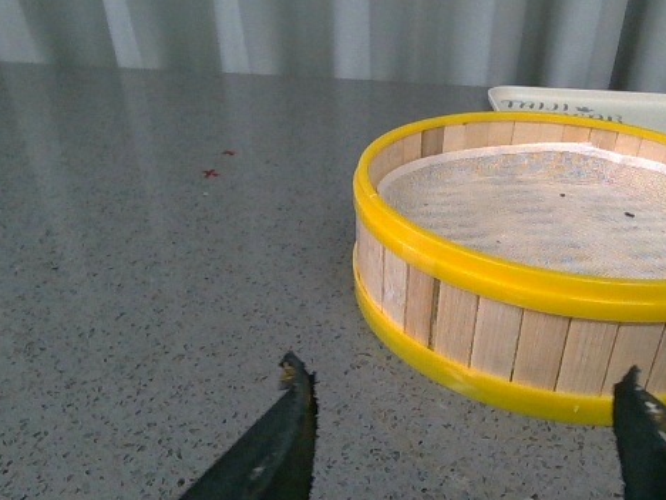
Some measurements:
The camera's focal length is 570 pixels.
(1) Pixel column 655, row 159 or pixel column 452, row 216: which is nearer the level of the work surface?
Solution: Pixel column 452, row 216
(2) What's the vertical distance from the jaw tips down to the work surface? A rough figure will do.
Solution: 98 millimeters
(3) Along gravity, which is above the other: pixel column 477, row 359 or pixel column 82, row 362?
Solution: Pixel column 477, row 359
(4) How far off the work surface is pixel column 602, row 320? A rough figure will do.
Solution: 52 millimeters
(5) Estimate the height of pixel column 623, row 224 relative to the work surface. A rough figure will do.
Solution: 29 millimeters
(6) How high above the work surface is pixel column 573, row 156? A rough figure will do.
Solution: 44 millimeters
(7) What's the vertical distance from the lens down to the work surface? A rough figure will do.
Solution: 169 millimeters
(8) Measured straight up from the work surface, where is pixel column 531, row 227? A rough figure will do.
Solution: 29 millimeters
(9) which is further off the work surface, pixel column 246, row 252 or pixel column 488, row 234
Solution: Pixel column 488, row 234
